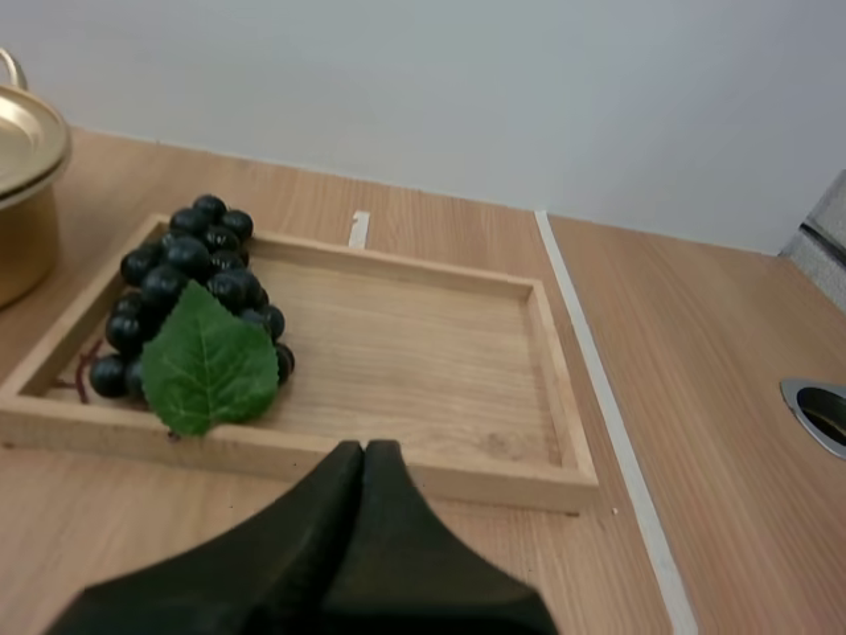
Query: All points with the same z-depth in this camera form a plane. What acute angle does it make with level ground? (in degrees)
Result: 51
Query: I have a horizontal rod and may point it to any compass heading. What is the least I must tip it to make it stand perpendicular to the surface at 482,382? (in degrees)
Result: 90
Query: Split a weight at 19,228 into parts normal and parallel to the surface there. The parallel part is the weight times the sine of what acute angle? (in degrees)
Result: 77
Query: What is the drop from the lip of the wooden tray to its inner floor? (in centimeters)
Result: 1.6
